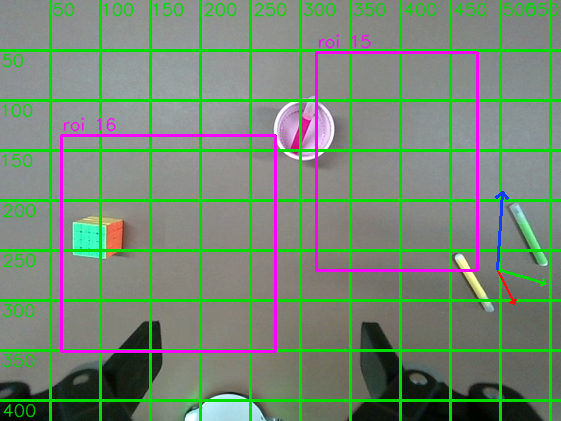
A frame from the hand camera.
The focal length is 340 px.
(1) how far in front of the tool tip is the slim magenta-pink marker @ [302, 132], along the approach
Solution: 39.1 cm.
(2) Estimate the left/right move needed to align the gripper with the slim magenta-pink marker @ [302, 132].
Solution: Right 4.1 cm.
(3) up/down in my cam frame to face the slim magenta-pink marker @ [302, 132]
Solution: Up.
